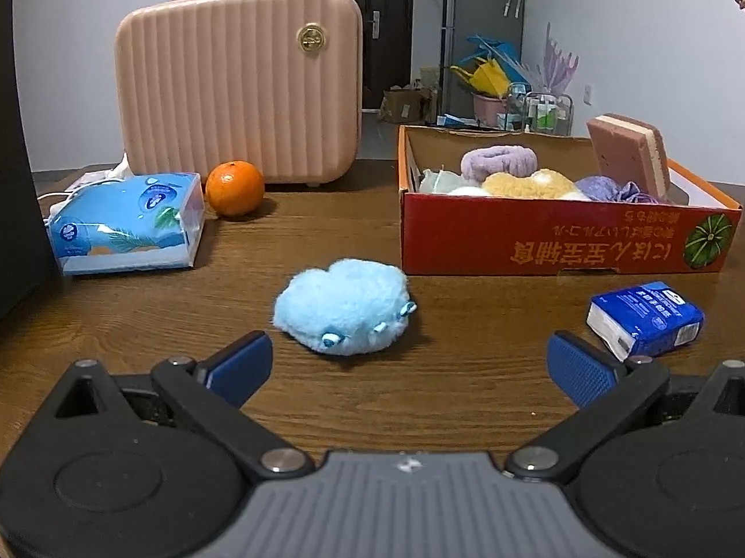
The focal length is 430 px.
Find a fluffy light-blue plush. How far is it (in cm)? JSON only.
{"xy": [345, 308], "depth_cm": 24.3}
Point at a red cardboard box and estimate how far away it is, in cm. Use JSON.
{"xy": [564, 238], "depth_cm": 32.8}
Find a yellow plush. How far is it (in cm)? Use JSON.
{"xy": [532, 183], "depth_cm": 38.8}
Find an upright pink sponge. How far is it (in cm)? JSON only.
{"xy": [633, 155], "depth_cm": 37.2}
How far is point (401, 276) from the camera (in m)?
0.291
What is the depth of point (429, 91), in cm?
414.1
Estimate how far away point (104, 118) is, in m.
2.424
